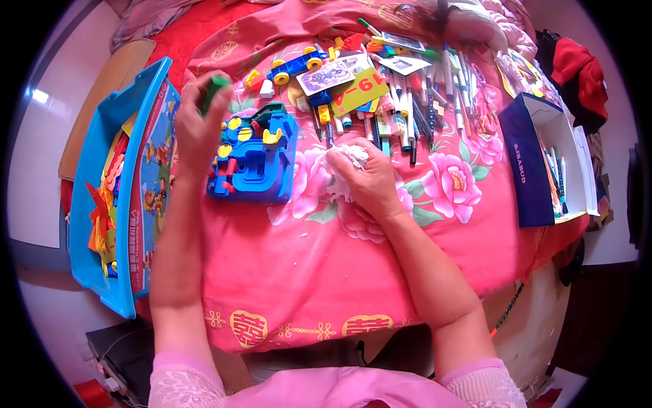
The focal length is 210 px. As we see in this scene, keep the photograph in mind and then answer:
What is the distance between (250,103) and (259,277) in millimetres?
297

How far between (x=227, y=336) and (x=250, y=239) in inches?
7.33

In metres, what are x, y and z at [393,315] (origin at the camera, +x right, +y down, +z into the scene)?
(0.101, 0.175, 0.260)

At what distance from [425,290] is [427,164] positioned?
187 millimetres

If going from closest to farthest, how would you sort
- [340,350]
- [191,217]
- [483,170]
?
[191,217] → [483,170] → [340,350]

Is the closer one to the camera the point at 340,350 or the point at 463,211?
the point at 463,211

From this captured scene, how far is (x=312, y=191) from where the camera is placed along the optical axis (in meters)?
0.300

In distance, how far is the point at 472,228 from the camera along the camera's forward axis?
0.272 metres

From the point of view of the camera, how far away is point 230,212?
0.296 meters

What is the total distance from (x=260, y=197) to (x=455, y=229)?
29.9cm

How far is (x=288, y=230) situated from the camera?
0.287 meters

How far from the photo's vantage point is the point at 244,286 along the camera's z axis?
27.4 centimetres

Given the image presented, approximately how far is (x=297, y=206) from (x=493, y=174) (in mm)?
346

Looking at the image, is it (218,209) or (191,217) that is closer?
(191,217)

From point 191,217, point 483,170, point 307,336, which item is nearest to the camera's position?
point 191,217

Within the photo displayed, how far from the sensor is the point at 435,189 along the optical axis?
0.287m

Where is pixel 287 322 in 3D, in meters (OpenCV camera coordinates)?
(-0.055, 0.179, 0.255)

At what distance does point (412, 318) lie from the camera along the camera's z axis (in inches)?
10.57

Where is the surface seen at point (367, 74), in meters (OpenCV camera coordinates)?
(0.068, -0.200, 0.293)

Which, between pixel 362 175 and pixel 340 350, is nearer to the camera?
pixel 362 175

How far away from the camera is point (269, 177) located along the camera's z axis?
0.251 m

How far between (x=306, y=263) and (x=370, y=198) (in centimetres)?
11.8

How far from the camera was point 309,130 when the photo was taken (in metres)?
0.318
